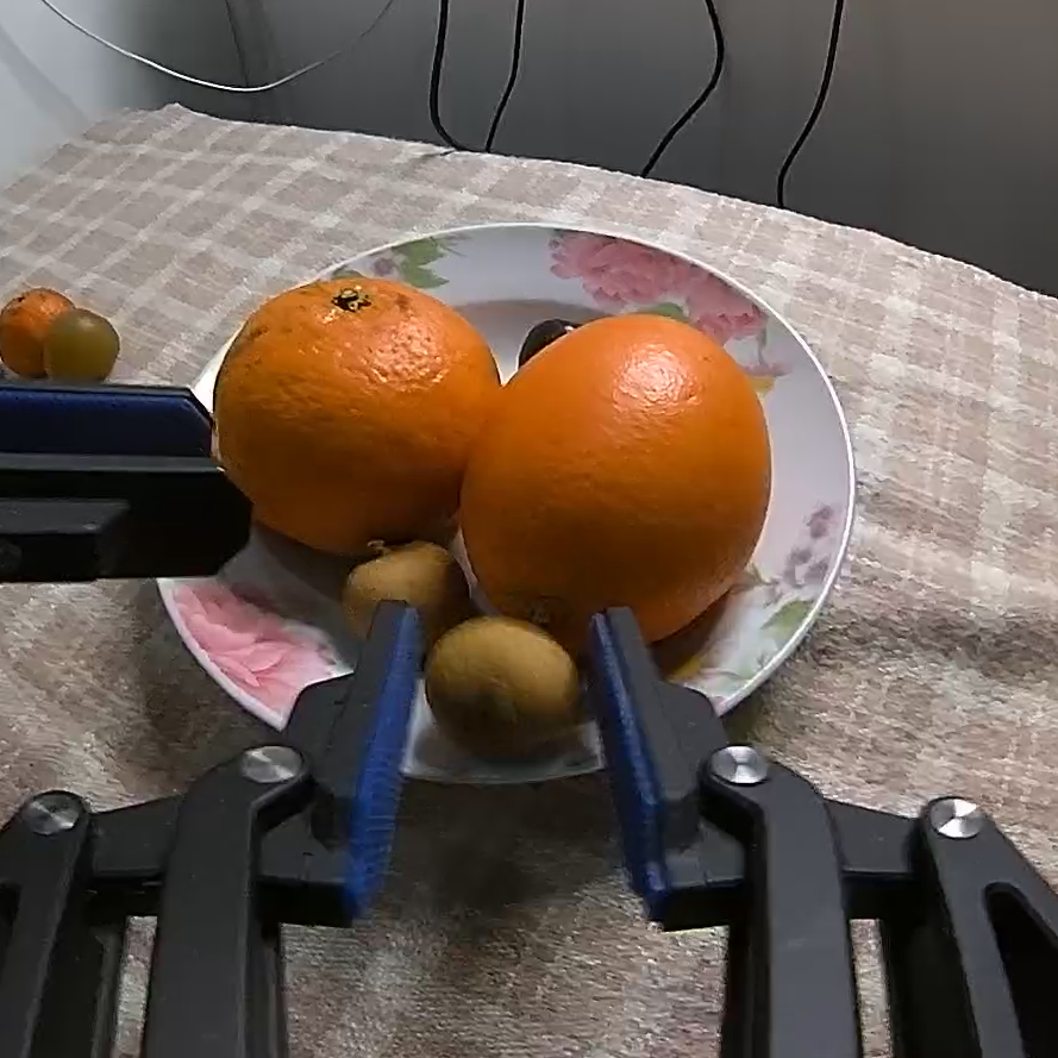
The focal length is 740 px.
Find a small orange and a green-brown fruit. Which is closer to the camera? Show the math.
Small orange: pixel (355, 395), depth: about 15.3 cm
Green-brown fruit: pixel (500, 686), depth: about 10.4 cm
Comparison: 10.4 < 15.3
Closer to the camera: green-brown fruit
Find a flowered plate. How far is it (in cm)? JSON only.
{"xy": [262, 626], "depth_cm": 15.8}
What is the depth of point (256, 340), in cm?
16.4
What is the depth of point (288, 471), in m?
0.15
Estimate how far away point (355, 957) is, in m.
0.12
